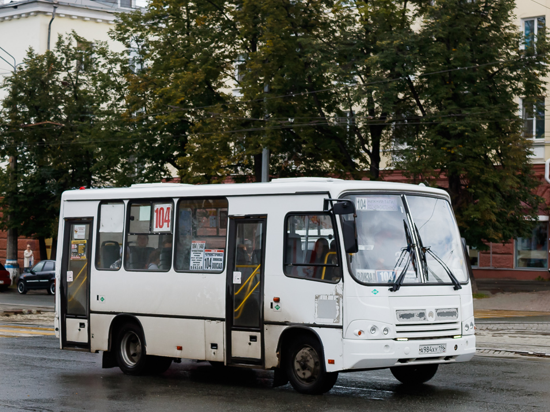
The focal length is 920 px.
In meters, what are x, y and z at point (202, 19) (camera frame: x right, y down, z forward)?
(-2.48, -6.36, 31.56)

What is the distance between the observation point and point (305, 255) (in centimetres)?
1141

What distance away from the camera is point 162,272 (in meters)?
12.9

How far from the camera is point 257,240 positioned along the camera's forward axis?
12.0 metres

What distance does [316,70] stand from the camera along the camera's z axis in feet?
97.4

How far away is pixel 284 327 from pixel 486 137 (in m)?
18.1

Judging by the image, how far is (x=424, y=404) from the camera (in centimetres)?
1037

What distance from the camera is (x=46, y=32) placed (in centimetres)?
5334

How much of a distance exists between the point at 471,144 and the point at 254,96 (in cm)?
720

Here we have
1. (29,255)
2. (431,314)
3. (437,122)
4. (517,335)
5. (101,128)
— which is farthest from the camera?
(29,255)

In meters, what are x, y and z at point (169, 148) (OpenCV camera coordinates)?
(-3.89, -2.13, 33.98)

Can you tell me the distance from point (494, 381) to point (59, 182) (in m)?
31.7

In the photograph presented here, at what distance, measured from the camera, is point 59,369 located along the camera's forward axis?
14020 mm

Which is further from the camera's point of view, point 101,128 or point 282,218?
point 101,128

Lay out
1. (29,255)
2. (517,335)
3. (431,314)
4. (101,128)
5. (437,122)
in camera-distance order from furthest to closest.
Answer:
1. (29,255)
2. (101,128)
3. (437,122)
4. (517,335)
5. (431,314)

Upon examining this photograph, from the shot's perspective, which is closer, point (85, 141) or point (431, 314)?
point (431, 314)

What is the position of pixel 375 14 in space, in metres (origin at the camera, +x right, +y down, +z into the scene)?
(3.14, -6.01, 28.97)

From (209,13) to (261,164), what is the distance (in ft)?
18.3

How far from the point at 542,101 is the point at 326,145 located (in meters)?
7.10

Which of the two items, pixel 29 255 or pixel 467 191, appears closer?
pixel 467 191

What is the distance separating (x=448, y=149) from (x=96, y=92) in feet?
55.8

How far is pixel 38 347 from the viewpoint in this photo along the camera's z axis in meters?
17.1

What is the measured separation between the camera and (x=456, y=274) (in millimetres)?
11548
